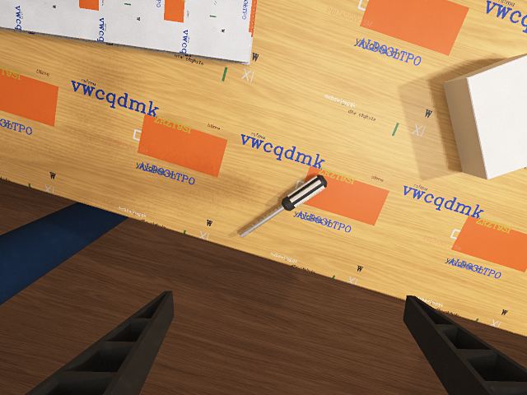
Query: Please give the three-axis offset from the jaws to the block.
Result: Move 17.6 centimeters right, 8.2 centimeters up and 14.3 centimeters forward.
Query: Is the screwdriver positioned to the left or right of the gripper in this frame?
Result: That's right.
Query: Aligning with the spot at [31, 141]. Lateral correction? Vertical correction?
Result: 25.4 centimeters left and 5.9 centimeters up, then it's aligned.
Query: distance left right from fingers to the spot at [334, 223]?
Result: 6.1 centimeters right, roughly.
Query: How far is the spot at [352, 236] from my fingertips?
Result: I'd put it at 20.4 centimeters.
